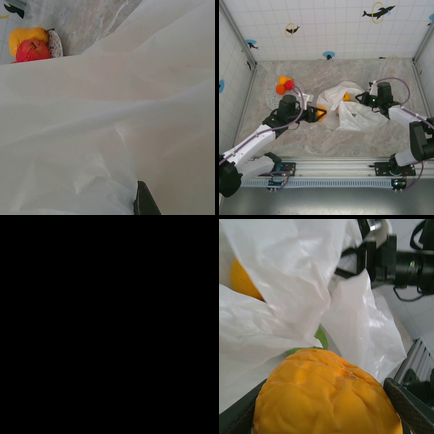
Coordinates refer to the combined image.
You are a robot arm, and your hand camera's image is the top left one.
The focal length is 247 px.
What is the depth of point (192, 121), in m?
0.189
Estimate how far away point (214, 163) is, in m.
0.184
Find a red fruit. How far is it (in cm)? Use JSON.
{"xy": [33, 51], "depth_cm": 44.5}
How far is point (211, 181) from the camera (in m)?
0.182
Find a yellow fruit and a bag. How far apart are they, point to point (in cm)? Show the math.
Yellow fruit: at (28, 35), depth ≈ 47.5 cm
Bag: at (188, 112), depth ≈ 18.7 cm
Gap across the image ≈ 27.7 cm
Depth gap = 47.5 - 18.7 = 28.8 cm
Straight-line distance = √(gap across the image² + depth gap²) = √(27.7² + 28.8²) = 40.0 cm
